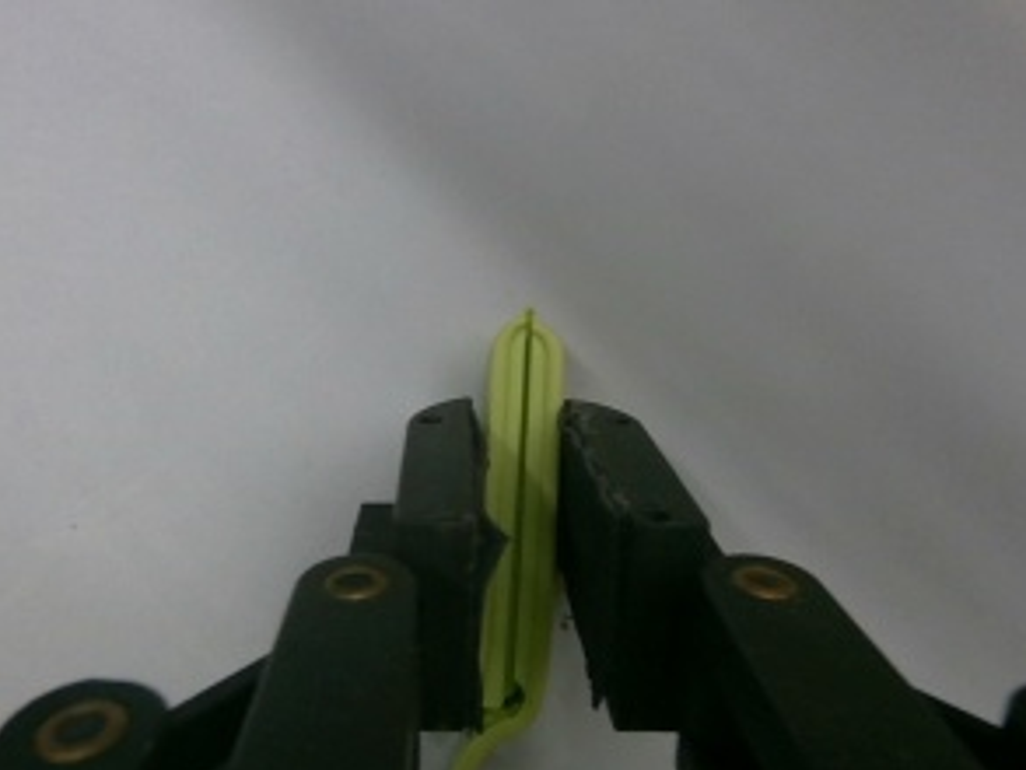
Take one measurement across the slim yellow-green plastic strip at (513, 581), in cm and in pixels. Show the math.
True size ≈ 5.6 cm
Edge pixels: (498, 744), (538, 319)
Apparent size = √((538 - 498)² + (744 - 319)²) = 427 px
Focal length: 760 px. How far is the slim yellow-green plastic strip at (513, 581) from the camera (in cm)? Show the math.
Depth = focal length · true size / apparent size = 760 · 5.6 / 427 = 10.0 cm
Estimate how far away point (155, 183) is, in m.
0.120
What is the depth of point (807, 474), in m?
0.118
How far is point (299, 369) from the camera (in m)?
0.116
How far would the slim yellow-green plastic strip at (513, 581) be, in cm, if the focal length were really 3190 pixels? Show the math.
Depth = focal length · true size / apparent size = 3190 · 5.6 / 427 = 41.8 cm
